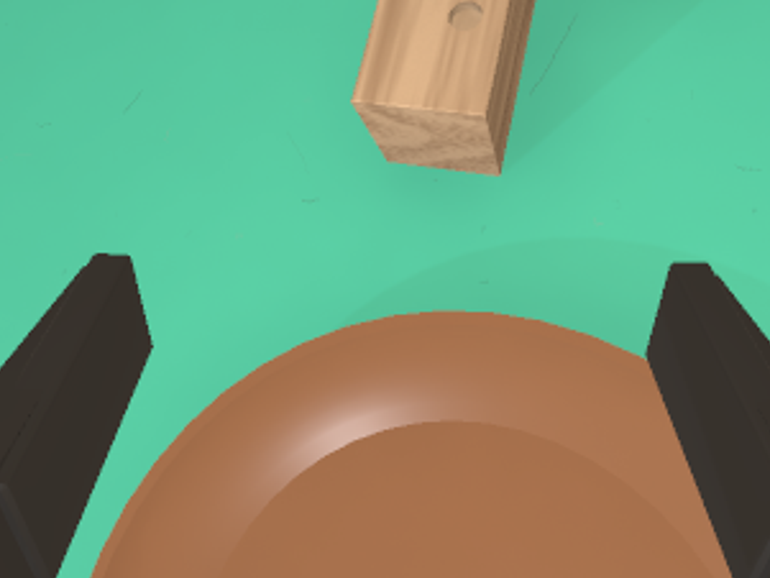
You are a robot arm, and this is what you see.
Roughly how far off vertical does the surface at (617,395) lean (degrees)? 54 degrees
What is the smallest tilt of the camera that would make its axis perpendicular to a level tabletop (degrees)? 19 degrees
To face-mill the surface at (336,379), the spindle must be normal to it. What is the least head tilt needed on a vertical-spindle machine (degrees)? 34 degrees
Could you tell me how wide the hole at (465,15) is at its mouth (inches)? 0.4 inches
